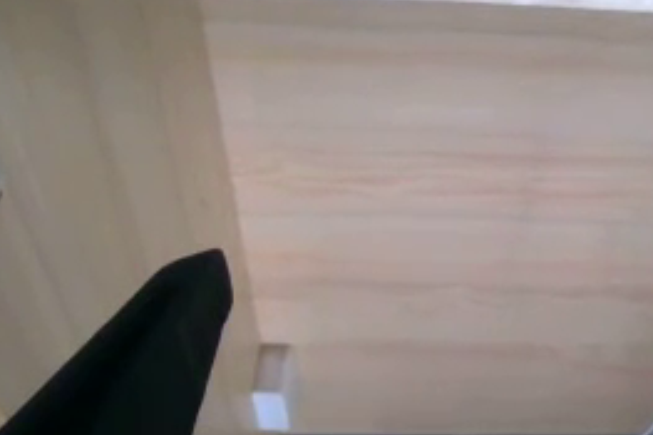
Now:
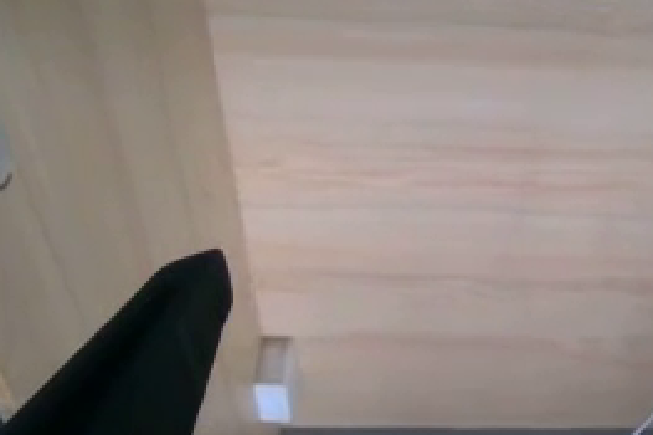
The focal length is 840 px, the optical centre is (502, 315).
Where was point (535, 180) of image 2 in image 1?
[535, 187]
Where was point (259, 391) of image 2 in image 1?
[257, 399]
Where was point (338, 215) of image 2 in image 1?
[337, 223]
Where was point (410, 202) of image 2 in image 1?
[410, 210]
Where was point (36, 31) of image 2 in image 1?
[27, 43]
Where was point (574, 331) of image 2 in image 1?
[575, 339]
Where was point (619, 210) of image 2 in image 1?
[620, 217]
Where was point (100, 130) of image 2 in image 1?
[94, 142]
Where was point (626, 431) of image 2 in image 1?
out of view
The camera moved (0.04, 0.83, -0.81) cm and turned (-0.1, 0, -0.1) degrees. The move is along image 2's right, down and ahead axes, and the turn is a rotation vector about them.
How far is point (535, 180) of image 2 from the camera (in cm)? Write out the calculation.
Same point in image 1: (535, 187)
Lens distortion: small
Corrected for the turn = (535, 187) rotated by (0.1, 0, 0.1) degrees = (535, 186)
Shift in y = 186 - 180 = 6 px, too small to triangulate
Estimated depth ≈ 93.8 cm
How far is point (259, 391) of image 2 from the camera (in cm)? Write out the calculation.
Same point in image 1: (257, 399)
Lens distortion: small
Corrected for the turn = (257, 399) rotated by (0.1, 0, 0.1) degrees = (257, 397)
Shift in y = 397 - 391 = 6 px, too small to triangulate
Estimated depth ≈ 104.6 cm
